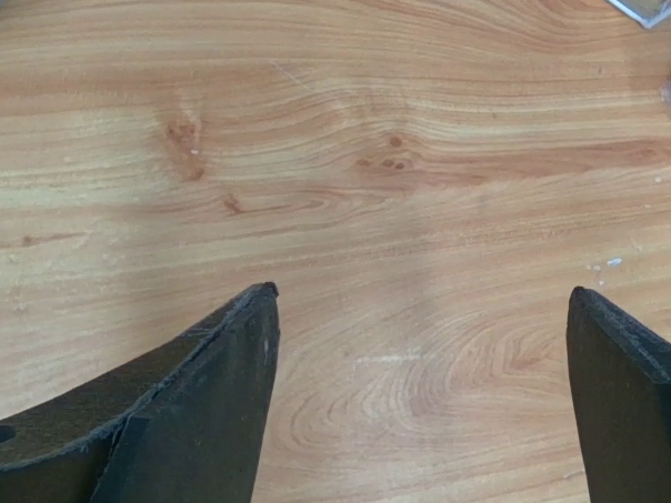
From the camera's point of view, which is nearer: point 530,21 or point 211,223?
point 211,223

Give the depth of point 170,178 relative to the camera. Use centimeters. Leave out the unit.
30

How far away from the viewer does point 32,104 sit, in centimeters? Leave out the unit.
29

If I drew a straight line from point 170,178 to point 32,104, how long would it be, in centimeters? Leave out the unit.
6

what depth is point 494,300 at
Use centimeters. Leave out the unit.
33

What's the camera's distance to point 507,162, in centimeters? Leave out the unit.
34

